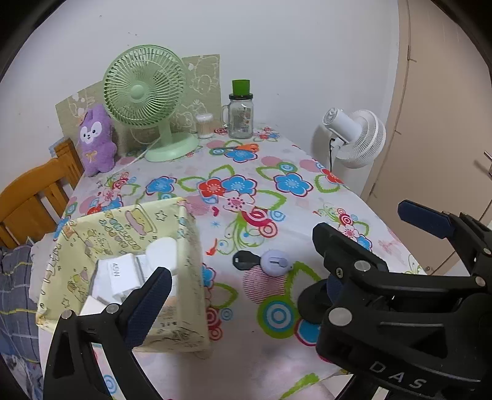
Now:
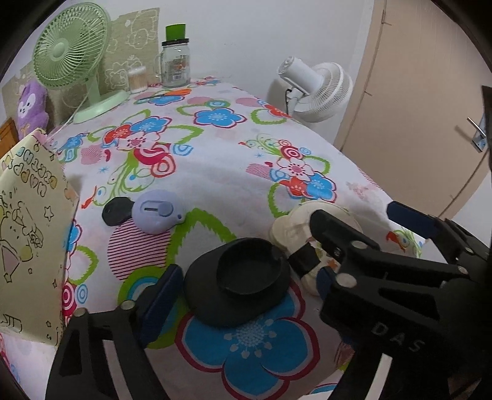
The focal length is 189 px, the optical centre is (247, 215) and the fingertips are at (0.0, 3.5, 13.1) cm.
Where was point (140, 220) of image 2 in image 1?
[267, 268]
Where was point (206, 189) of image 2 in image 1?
[302, 248]
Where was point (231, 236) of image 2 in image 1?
[319, 278]
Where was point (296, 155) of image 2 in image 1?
[349, 222]
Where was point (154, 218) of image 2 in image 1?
[276, 267]
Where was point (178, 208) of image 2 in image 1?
[290, 262]
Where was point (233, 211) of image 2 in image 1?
[318, 263]
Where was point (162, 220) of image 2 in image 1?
[281, 269]
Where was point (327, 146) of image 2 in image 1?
[367, 210]
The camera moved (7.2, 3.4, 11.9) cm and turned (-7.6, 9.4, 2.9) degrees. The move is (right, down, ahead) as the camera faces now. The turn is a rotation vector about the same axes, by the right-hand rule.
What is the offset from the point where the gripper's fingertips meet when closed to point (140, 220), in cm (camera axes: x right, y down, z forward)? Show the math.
Match in image 1: (267, 268)
Lens distortion: too large to triangulate
Depth by eye ~ 12.8 cm
Right of the camera ~ -8.2 cm
Down from the camera ~ 0.4 cm
From the fingertips = (right, down, depth) - fingertips = (-8.2, 0.4, 12.8) - (0.0, 3.5, 13.1) = (-8.2, -3.1, -0.3) cm
Would closing now pinch that exact spot? no
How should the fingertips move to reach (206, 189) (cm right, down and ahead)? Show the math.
Match in image 1: (302, 248)
Lens distortion: small
Without the rotation = (302, 248) rotated by (7.6, -9.4, -2.9) degrees = (270, 220)
Shift in x = 270 - 206 = 64 px
Pixels from centre = 270 - 247 = 23 px
Depth = (focal length * move right - pixels from centre * move ahead) / shift = (189 * 7.2 - 23 * 11.9) / 64 = (1360.8 - 273.7) / 64 = 1087.1 / 64 = 17.0 cm
Right of the camera = (x - centre x) * depth / focal length = (206 - 247) * 17.0 / 189 = -3.7 cm
Down from the camera = (y - centre y) * depth / focal length = (189 - 215) * 17.0 / 189 = -2.3 cm
From the fingertips = (right, down, depth) - fingertips = (-3.7, -2.3, 17.0) - (0.0, 3.5, 13.1) = (-3.7, -5.8, 3.9) cm
Would closing now pinch that exact spot? no
